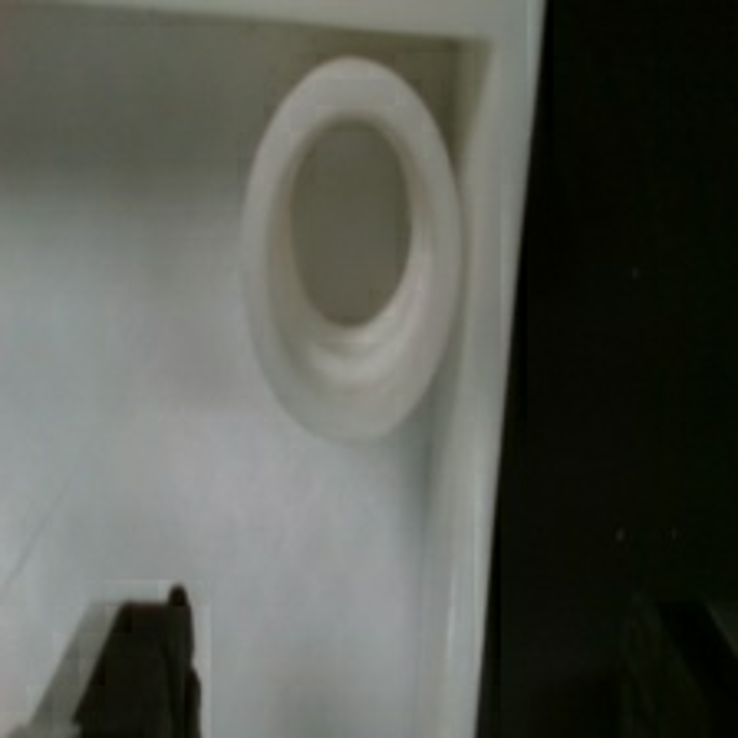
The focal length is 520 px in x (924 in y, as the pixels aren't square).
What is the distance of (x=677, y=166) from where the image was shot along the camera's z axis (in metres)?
0.108

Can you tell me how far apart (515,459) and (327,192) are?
54 millimetres

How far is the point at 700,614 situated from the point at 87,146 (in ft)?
0.369

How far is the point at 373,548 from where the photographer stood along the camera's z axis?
119 mm

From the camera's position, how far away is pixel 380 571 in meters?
0.120

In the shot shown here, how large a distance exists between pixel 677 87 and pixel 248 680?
11.8 centimetres

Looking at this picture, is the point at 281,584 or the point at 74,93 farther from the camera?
the point at 281,584

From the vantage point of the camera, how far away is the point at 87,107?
0.098m

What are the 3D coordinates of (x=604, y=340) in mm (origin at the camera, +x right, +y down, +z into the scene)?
(50, -3, 114)

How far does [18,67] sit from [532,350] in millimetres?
105

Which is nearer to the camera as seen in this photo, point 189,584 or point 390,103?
point 390,103

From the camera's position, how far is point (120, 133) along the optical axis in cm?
9.9

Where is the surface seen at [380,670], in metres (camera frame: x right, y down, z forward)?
(0.001, 0.042, 0.125)

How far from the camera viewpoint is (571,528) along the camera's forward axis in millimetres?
122

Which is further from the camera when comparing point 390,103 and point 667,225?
point 667,225

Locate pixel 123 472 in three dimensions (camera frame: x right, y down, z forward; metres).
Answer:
(-0.053, 0.013, 0.111)

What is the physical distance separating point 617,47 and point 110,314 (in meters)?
0.105

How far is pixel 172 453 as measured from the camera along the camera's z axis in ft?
0.364

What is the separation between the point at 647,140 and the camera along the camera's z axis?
0.106 m

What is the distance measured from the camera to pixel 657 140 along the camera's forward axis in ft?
0.349

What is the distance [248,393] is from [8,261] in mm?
48
